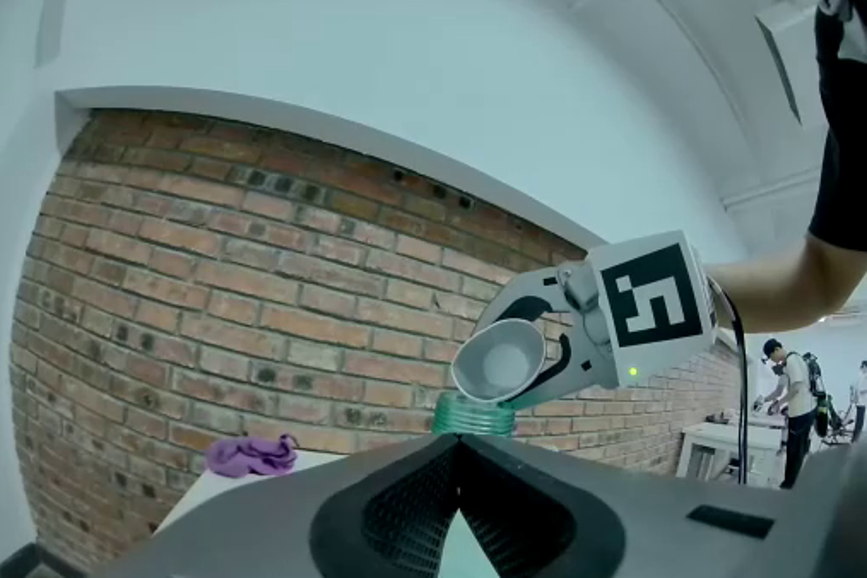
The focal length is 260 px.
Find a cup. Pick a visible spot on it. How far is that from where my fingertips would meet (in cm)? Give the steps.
Where the fingertips would meet: pixel (474, 429), depth ≈ 11.0 cm
Cup: pixel (500, 359), depth ≈ 22.6 cm
Forward = object depth - fingertip depth = 22.6 - 11.0 = 11.6 cm
Right of the fingertips ≈ 3.1 cm
Down from the fingertips ≈ -0.9 cm
Straight-line distance = √(forward² + right² + down²) = √(11.6² + 3.1² + (-0.9)²) = 12.0 cm
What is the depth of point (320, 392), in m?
0.497
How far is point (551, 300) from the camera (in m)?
0.205
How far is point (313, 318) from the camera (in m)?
0.506
